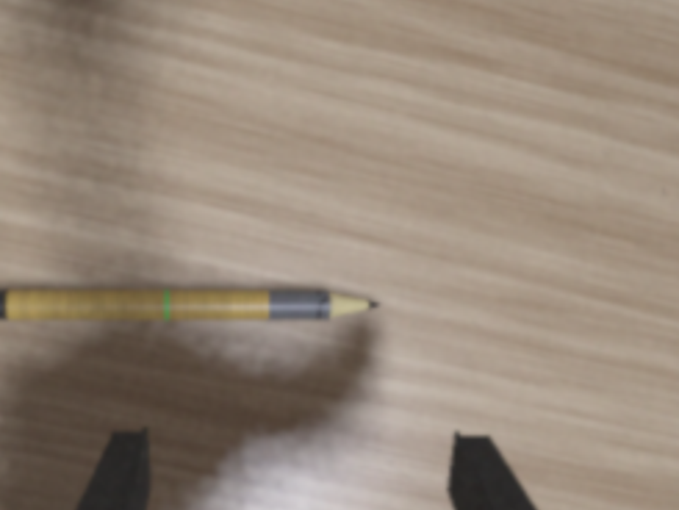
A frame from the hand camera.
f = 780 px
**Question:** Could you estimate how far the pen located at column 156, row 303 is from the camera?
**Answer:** 24.2 centimeters

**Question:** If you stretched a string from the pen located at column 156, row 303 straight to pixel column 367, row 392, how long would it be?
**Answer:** 7.8 centimeters

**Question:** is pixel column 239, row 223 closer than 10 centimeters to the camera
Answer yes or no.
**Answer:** No

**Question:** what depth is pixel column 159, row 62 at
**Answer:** 25.3 centimeters

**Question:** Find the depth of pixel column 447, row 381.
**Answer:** 27.1 centimeters

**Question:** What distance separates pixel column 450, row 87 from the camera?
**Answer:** 27.2 centimeters

